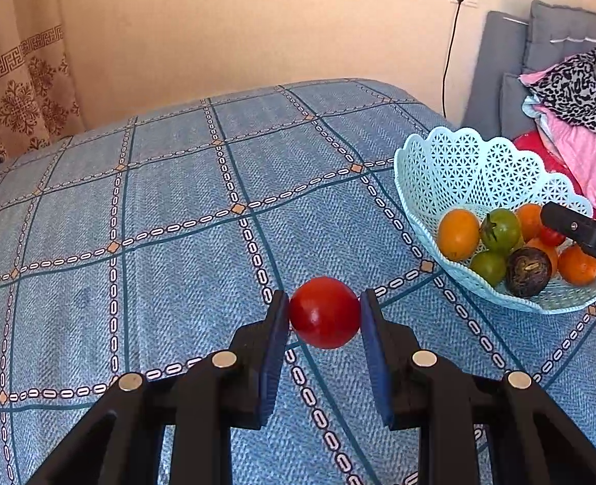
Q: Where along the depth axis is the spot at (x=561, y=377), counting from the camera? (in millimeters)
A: 158 mm
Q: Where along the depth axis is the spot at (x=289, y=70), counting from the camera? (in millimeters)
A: 1021 mm
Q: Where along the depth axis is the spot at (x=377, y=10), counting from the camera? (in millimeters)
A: 913 mm
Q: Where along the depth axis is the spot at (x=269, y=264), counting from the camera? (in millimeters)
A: 247 mm
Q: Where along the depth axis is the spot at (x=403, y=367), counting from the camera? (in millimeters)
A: 75 mm
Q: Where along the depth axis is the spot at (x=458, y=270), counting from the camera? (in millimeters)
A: 170 mm
